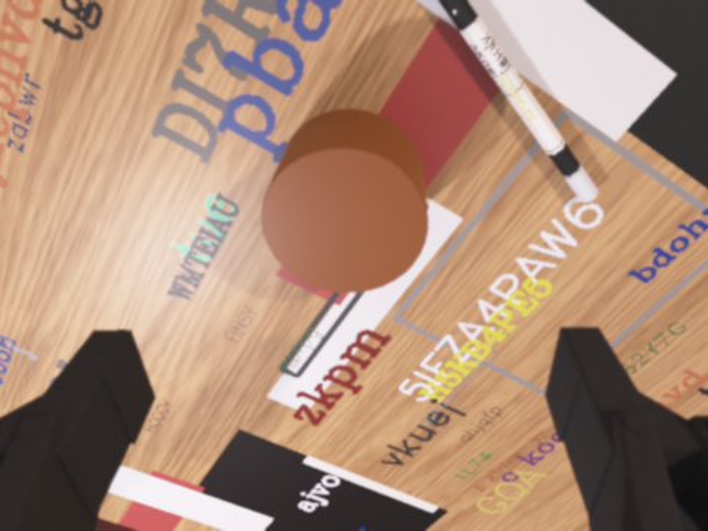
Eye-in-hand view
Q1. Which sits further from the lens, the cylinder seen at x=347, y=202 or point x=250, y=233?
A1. Point x=250, y=233

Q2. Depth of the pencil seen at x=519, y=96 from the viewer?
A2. About 19.1cm

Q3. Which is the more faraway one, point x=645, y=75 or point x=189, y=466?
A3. Point x=189, y=466

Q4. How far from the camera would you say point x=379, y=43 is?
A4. About 19.2cm

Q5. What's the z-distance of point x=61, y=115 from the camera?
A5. About 21.4cm

